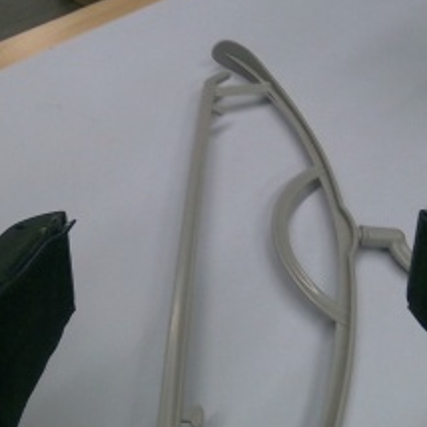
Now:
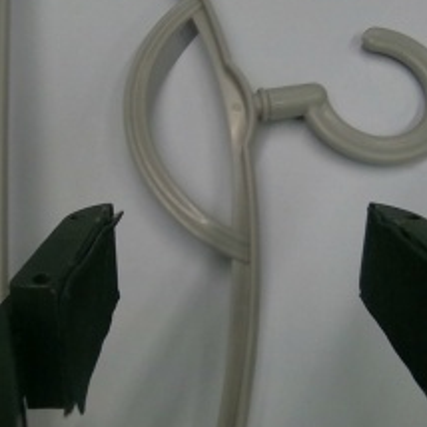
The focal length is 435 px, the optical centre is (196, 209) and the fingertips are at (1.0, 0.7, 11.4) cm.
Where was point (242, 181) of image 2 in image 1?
[346, 276]
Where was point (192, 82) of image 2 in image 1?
[314, 217]
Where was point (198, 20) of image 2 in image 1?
[322, 179]
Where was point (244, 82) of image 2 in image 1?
[350, 219]
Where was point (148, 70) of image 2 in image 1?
[288, 201]
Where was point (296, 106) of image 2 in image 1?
[384, 240]
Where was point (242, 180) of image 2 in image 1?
[346, 276]
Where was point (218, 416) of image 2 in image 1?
out of view
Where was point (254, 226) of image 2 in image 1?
[353, 305]
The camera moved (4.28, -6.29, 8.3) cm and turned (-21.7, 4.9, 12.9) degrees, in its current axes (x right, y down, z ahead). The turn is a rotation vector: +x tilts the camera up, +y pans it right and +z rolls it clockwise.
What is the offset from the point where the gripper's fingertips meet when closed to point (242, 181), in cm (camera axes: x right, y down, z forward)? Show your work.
In image 1: (346, 276)
Lens distortion: small
Corrected for the turn = (346, 276) rotated by (21.7, -4.9, -12.9) degrees = (301, 79)
Disparity in y = 79 − 181 = -102 px
Pixels from centre = 79 − 209 = -130 px
Depth = (focal length × move down − pixels from centre × move ahead) / disparity = (435 × (-6.29) − (-130) × 8.3) / (-102) = (-2736.15 − (-1079)) / (-102) = -1657.15 / (-102) = 16.2 cm
Right of the camera = (x − centre x) × depth / focal length = (242 − 196) × 16.2 / 435 = 1.7 cm
Down from the camera = (y − centre y) × depth / focal length = (181 − 209) × 16.2 / 435 = -1.0 cm
From the fingertips = (right, down, depth) − fingertips = (1.7, -1.0, 16.2) − (1.0, 0.7, 11.4) = (0.7, -1.7, 4.8) cm
Between the fingers? no
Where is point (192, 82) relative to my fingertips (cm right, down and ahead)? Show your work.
In image 1: (314, 217)
Lens distortion: small
Corrected for the turn = (314, 217) rotated by (21.7, -4.9, -12.9) degrees = (262, 23)
Disparity in x = 262 − 192 = 70 px
Pixels from centre = 262 − 196 = 66 px
Depth = (focal length × move right − pixels from centre × move ahead) / disparity = (435 × 4.28 − 66 × 8.3) / 70 = (1861.8 − 547.8) / 70 = 1314 / 70 = 18.8 cm
Right of the camera = (x − centre x) × depth / focal length = (192 − 196) × 18.8 / 435 = -0.2 cm
Down from the camera = (y − centre y) × depth / focal length = (82 − 209) × 18.8 / 435 = -5.5 cm
From the fingertips = (right, down, depth) − fingertips = (-0.2, -5.5, 18.8) − (1.0, 0.7, 11.4) = (-1.2, -6.2, 7.4) cm
Between the fingers? no
